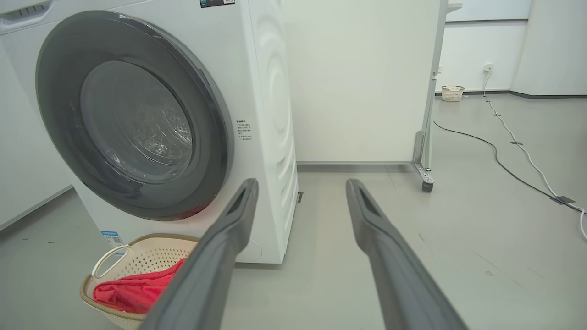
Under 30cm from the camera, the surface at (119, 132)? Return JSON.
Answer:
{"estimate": false}
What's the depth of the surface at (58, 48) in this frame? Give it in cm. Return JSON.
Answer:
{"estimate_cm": 40.5}
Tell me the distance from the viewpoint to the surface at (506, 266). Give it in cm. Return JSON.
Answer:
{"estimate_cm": 62.4}
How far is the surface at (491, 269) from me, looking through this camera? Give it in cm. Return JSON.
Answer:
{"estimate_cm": 62.2}
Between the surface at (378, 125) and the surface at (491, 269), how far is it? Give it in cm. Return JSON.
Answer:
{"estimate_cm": 69.4}
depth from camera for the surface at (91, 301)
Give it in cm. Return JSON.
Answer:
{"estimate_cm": 47.6}
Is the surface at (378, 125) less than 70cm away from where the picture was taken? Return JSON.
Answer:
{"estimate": false}
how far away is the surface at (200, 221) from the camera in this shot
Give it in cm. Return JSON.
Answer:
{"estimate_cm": 64.6}
